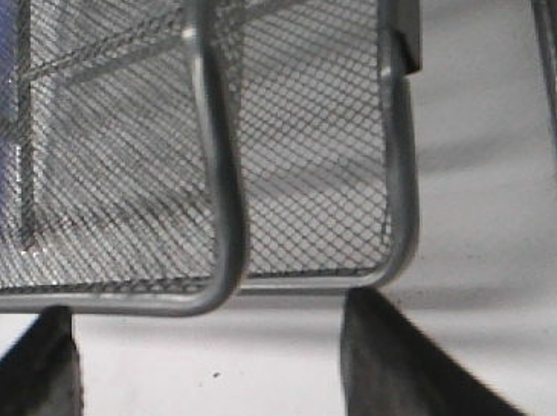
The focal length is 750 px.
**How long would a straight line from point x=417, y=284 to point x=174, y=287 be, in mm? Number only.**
104

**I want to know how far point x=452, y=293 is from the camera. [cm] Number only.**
23.3

